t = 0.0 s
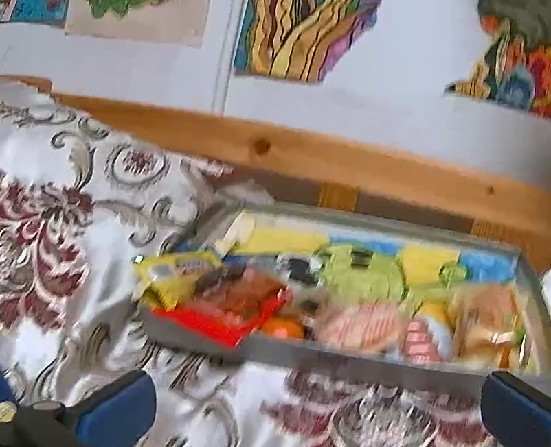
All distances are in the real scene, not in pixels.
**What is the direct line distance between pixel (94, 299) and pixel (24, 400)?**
108mm

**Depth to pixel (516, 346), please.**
339mm

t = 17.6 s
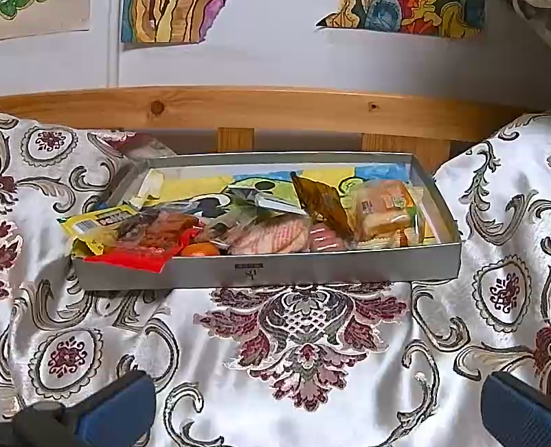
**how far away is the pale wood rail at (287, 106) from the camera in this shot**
642mm

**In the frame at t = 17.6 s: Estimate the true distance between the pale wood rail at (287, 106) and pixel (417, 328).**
368mm

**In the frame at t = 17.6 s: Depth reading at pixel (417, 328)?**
370mm

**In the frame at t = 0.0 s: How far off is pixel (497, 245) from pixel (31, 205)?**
501mm

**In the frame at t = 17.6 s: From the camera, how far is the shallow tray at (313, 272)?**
424mm

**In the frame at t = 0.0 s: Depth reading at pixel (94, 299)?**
407mm

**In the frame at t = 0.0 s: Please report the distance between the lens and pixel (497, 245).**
552mm

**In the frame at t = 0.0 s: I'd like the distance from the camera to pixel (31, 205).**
438mm

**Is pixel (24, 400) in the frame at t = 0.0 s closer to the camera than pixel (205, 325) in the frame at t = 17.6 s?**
yes

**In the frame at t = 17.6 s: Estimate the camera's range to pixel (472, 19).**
646mm

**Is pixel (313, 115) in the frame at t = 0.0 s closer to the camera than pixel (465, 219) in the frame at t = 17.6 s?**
no

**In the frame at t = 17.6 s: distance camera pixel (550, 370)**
294mm

